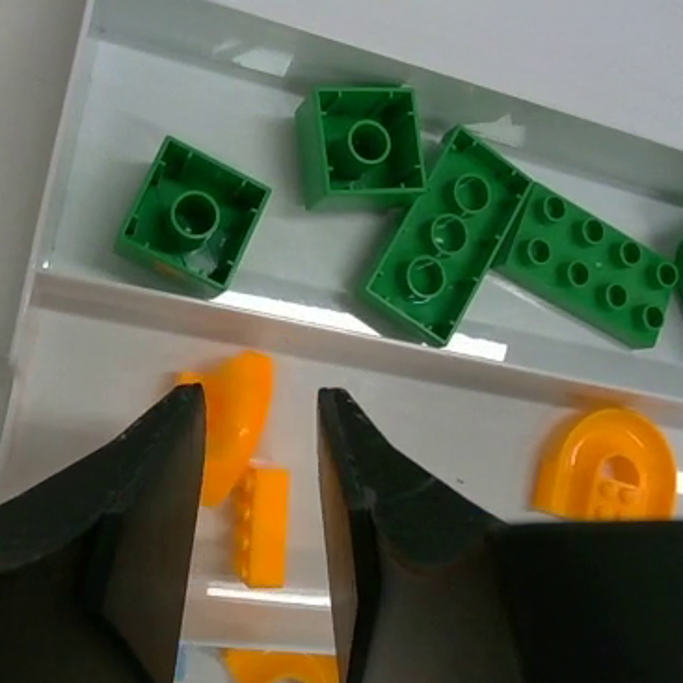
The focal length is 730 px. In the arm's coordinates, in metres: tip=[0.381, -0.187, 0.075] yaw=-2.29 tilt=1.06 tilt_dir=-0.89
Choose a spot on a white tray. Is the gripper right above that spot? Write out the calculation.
White tray: at (669, 25)
Where the gripper would land: (220, 409)
Error right in the image ~ 0.173 m
Error up in the image ~ 0.147 m
Image right, in the arm's axes = (cos(yaw), sin(yaw)) = (cos(-2.29), sin(-2.29)) = (-0.659, -0.752)
Image up, in the arm's axes = (-sin(yaw), cos(yaw)) = (0.752, -0.659)
Move = error right * image right + error up * image up = 0.173 * (-0.659, -0.752) + 0.147 * (0.752, -0.659) = (-0.003, -0.227) m
New position = tip + move = (0.381, -0.187) + (-0.003, -0.227) = (0.378, -0.414) m
Length of the move = sqrt((-0.003)**2 + (-0.227)**2) = 0.227 m
Lined up (within 0.02 m)? 0.227 >= 0.02, so no
